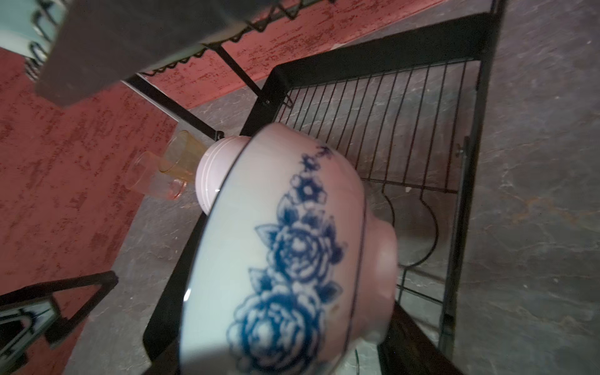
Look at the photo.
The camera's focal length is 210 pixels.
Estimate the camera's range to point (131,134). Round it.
approx. 24 inches
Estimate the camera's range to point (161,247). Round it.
approx. 17 inches
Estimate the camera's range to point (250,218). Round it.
approx. 2 inches
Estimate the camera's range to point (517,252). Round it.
approx. 7 inches
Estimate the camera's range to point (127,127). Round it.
approx. 24 inches
